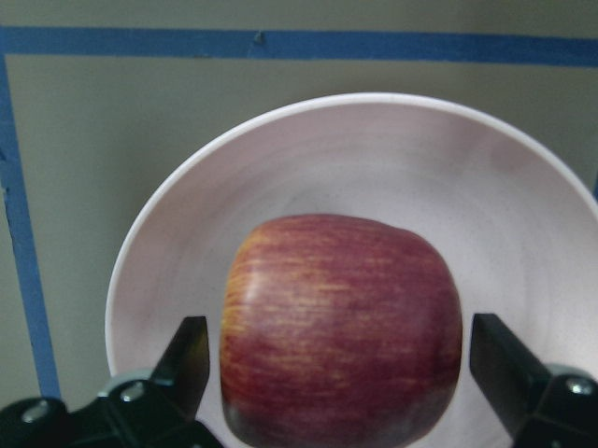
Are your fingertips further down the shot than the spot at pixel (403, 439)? no
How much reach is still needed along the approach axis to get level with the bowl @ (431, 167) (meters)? 0.014 m
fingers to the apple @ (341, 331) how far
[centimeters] 5.3 cm
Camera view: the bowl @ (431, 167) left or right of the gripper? right
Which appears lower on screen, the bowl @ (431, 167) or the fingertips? the fingertips
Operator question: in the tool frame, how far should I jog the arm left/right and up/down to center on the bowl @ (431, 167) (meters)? right: 0.034 m and up: 0.057 m
